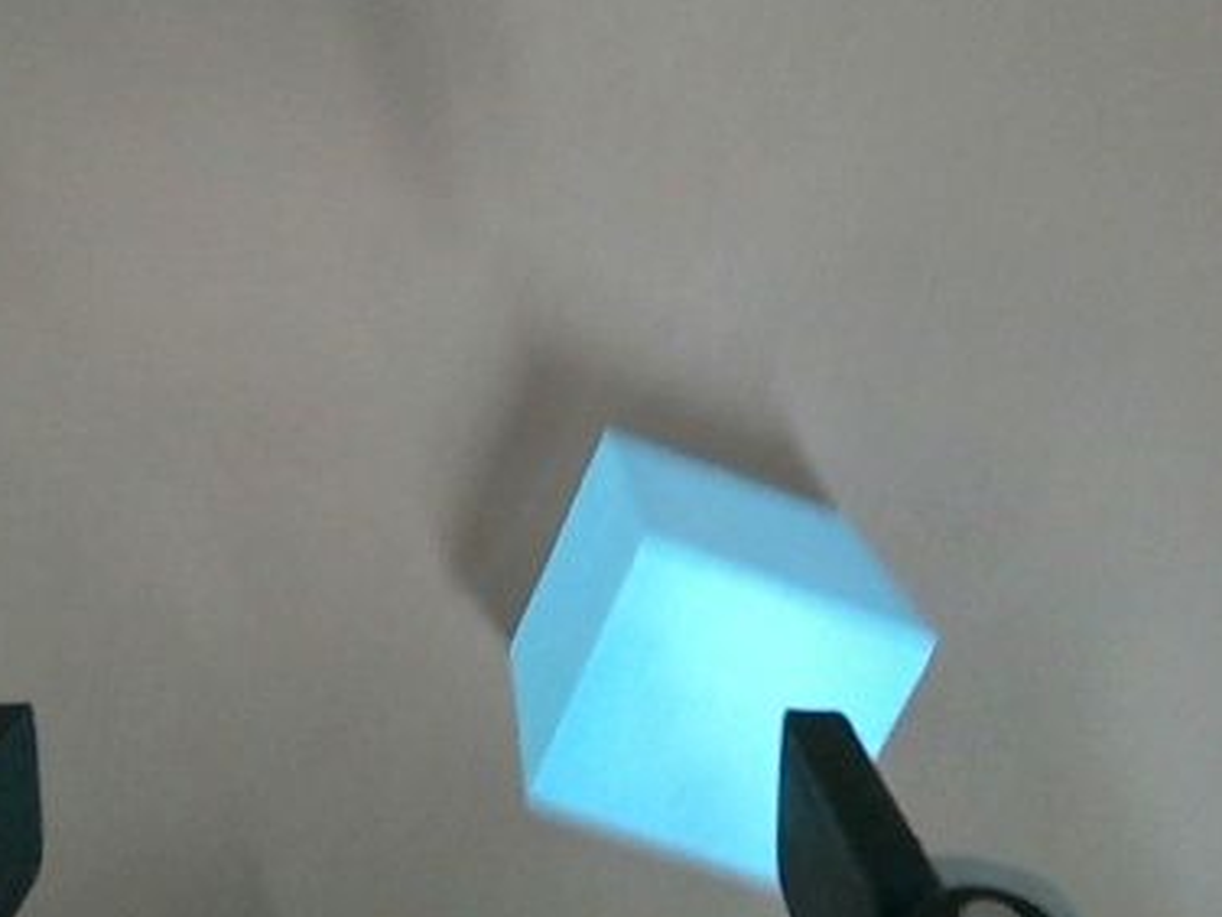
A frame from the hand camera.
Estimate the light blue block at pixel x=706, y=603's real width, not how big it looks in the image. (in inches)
3.2in

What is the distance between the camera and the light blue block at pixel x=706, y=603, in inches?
9.2in

